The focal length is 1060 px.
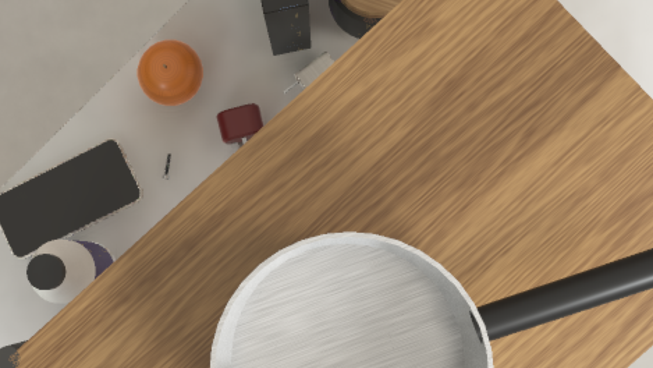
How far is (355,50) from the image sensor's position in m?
0.752

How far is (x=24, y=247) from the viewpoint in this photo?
102.5 centimetres

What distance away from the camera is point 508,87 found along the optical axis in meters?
0.751

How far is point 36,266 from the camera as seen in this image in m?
0.860

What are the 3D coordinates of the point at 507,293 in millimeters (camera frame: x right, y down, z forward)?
(123, 75, 741)

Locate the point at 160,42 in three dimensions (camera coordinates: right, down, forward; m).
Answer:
(-0.157, -0.134, 1.003)

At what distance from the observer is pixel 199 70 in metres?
1.006

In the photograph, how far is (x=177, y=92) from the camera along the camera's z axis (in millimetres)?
995

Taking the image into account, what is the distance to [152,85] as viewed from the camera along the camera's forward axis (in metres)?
0.992

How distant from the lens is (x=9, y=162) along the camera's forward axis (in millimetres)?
1687
